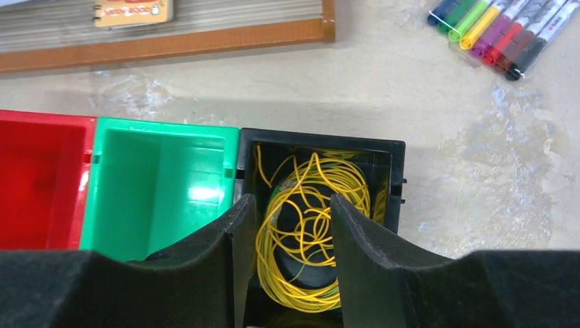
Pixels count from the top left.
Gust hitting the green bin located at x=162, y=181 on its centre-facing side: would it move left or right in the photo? left
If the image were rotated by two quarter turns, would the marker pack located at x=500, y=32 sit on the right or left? left
